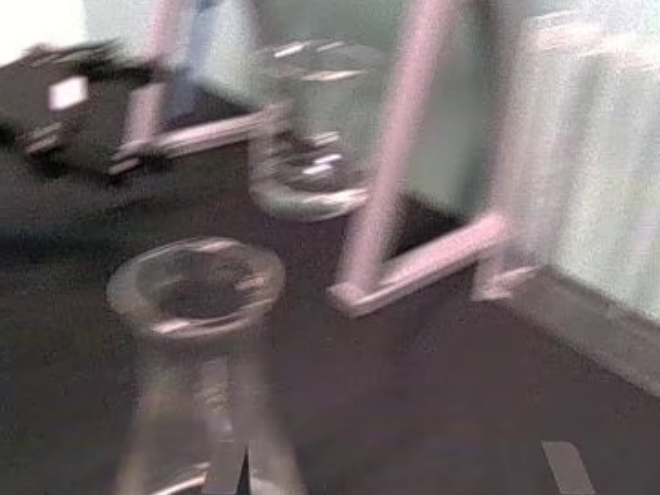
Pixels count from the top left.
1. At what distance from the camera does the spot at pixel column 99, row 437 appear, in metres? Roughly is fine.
Approx. 0.36 m
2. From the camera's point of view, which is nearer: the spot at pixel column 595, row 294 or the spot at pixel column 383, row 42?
The spot at pixel column 595, row 294
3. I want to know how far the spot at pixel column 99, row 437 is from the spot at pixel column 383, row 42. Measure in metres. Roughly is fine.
Approx. 0.40 m
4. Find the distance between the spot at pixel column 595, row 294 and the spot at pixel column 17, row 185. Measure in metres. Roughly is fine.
Approx. 0.45 m
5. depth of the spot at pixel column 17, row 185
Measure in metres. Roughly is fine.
Approx. 0.58 m
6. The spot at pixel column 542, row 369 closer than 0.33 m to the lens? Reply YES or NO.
NO
